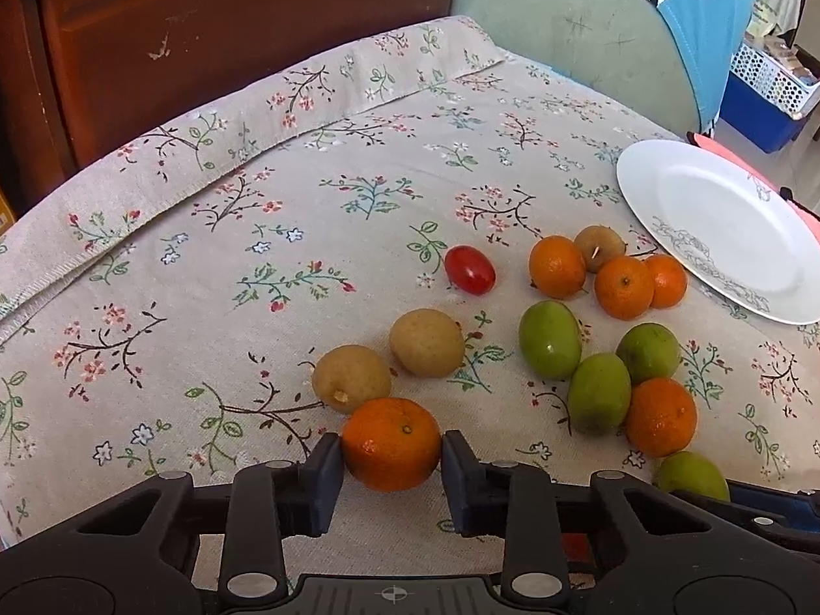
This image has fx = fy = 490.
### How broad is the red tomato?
approx. 1.1 inches

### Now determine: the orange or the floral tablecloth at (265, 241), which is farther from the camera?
the floral tablecloth

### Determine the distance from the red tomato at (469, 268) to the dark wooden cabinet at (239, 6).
approx. 8.9 inches

